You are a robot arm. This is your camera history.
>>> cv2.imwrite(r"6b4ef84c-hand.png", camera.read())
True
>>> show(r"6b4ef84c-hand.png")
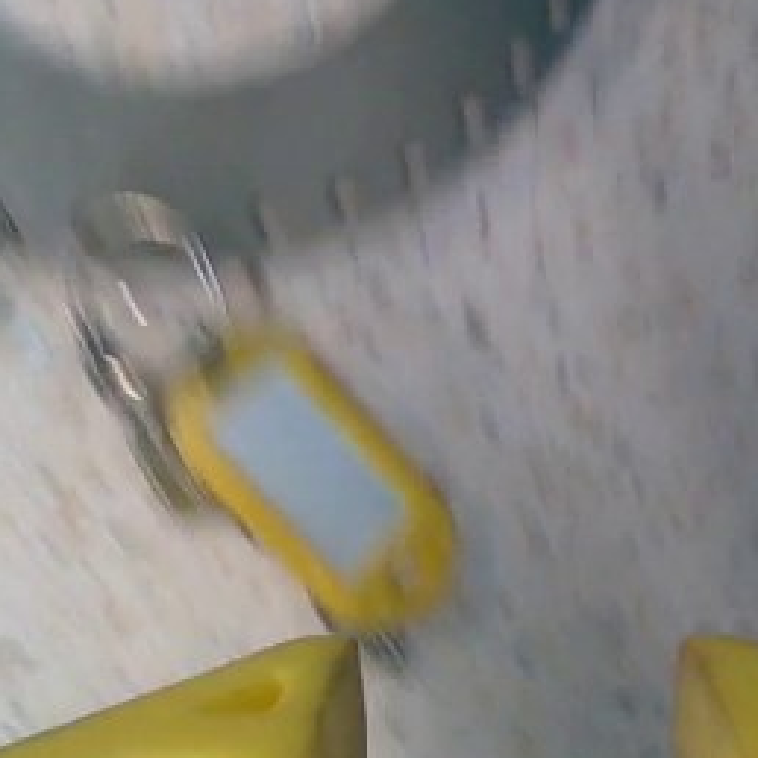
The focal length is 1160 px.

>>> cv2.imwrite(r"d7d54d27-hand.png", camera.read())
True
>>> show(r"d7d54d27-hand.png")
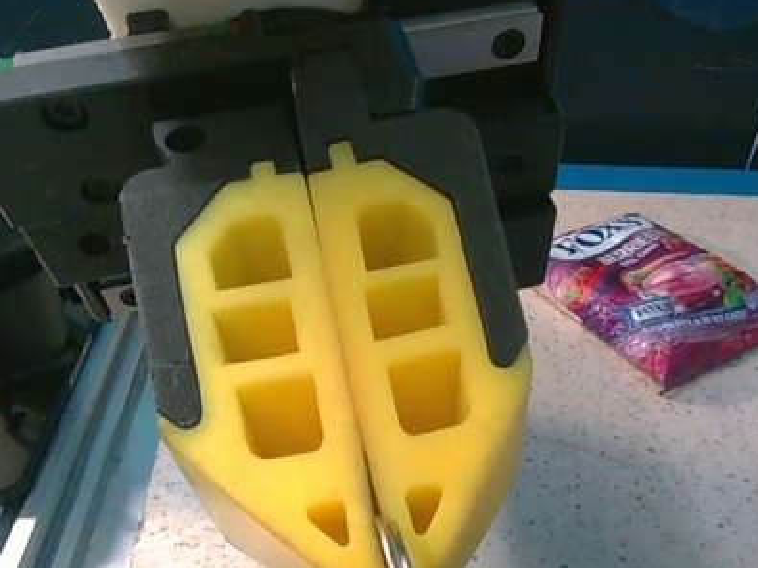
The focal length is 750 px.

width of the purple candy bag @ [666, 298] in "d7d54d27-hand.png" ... 14.5 cm.
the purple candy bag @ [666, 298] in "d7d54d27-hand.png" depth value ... 45.8 cm.
